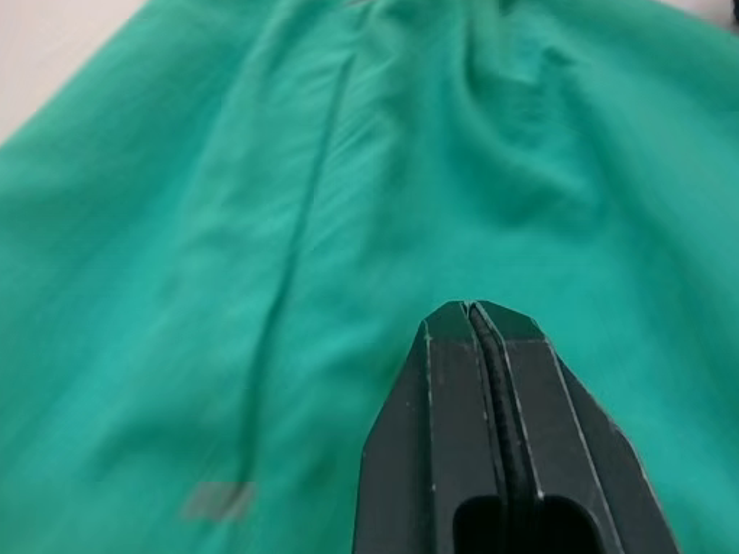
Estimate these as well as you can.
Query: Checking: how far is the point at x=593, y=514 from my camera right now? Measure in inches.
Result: approx. 2.2 inches
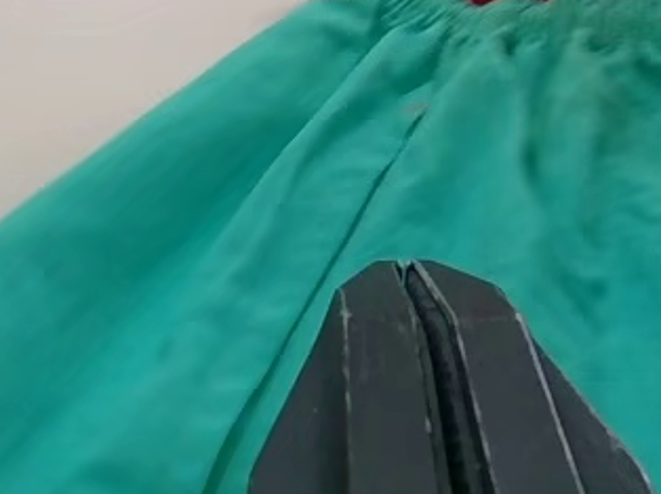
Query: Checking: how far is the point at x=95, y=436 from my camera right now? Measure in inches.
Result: approx. 5.7 inches
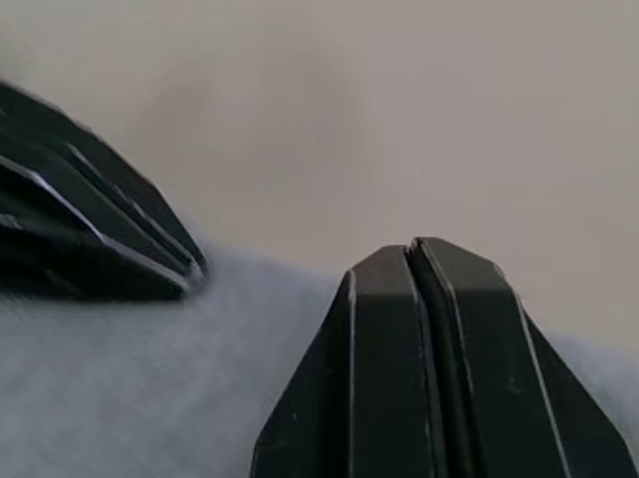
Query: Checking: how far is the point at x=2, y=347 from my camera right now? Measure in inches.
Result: approx. 4.5 inches
